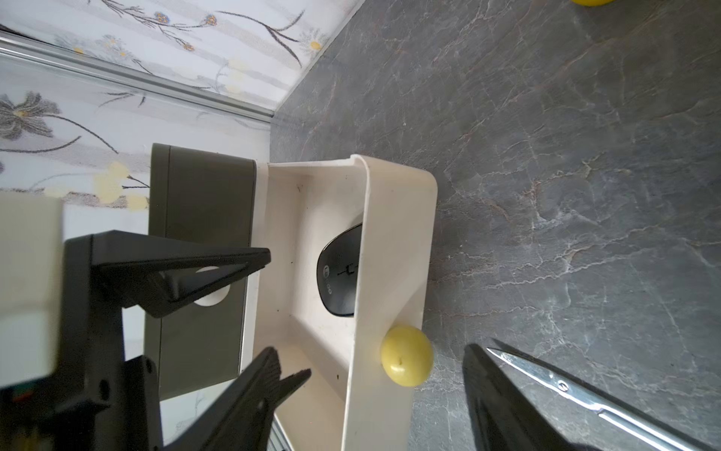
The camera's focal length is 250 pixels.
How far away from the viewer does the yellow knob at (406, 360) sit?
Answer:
Around 128 millimetres.
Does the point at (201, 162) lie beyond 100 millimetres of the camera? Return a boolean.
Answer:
True
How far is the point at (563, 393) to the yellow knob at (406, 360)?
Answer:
Around 115 millimetres.
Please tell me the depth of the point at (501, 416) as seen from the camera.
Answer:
Around 69 millimetres.
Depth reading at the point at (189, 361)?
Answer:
Around 209 millimetres.
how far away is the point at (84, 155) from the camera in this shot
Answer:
Around 533 millimetres.
